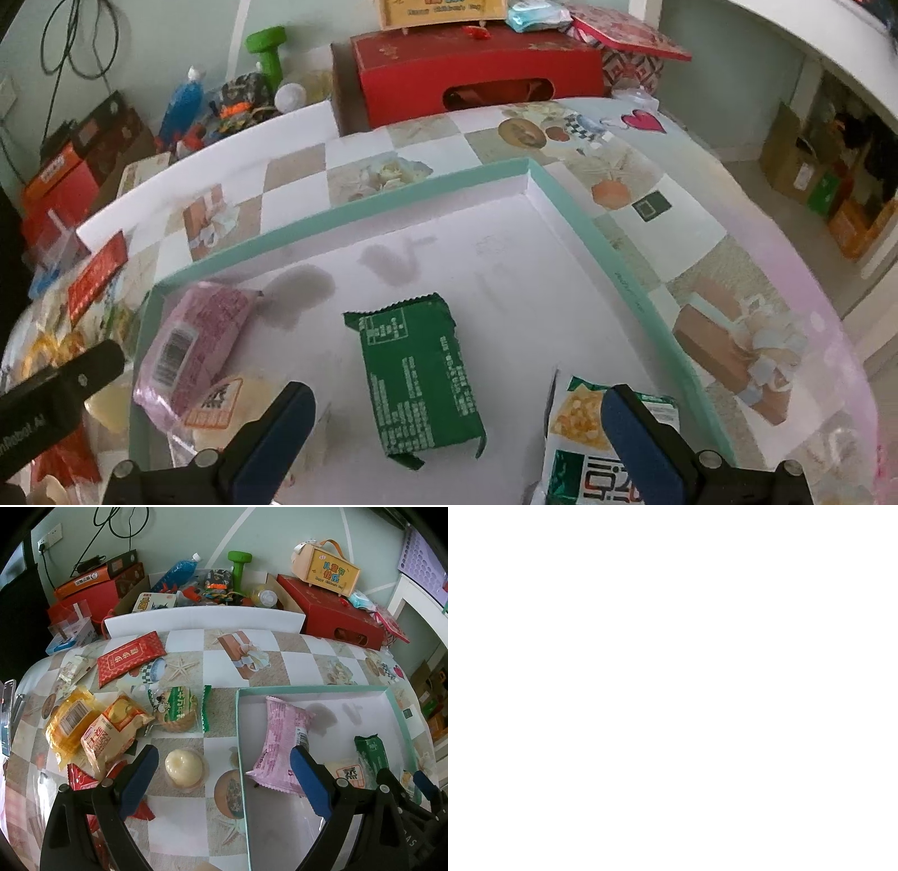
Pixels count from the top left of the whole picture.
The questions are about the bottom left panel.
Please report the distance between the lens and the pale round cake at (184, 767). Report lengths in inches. 5.3
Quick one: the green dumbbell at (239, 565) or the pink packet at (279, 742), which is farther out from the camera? green dumbbell
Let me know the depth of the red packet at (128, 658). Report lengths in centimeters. 22.6
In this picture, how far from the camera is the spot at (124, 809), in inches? 2.3
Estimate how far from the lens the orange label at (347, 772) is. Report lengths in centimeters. 11.4
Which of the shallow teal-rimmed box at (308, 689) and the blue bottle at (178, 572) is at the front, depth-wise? shallow teal-rimmed box
